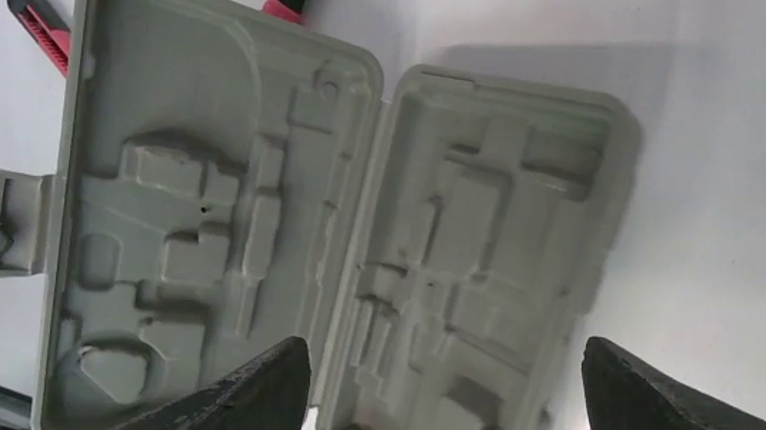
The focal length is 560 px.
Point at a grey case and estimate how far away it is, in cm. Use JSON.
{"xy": [312, 239], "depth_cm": 27.6}
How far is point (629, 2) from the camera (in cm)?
22.9
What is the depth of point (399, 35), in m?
0.283
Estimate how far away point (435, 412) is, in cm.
26.5
